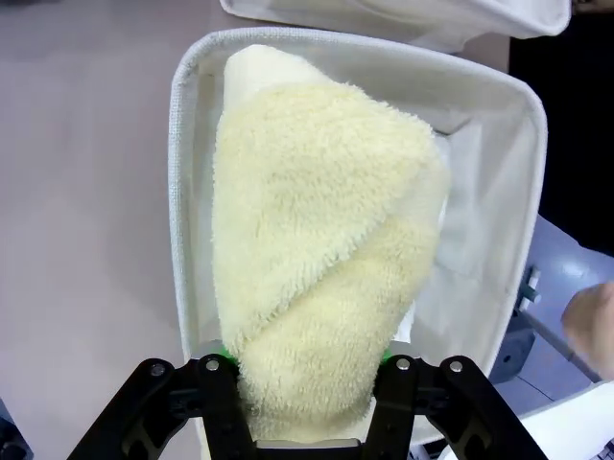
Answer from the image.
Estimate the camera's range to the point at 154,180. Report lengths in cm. 26.2 centimetres
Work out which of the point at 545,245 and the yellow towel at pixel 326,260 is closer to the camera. The yellow towel at pixel 326,260
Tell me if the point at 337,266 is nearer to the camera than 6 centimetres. No
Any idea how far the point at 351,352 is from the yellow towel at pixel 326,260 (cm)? 2.9 centimetres
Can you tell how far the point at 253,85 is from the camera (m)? 0.099 metres
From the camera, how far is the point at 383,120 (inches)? 3.7 inches
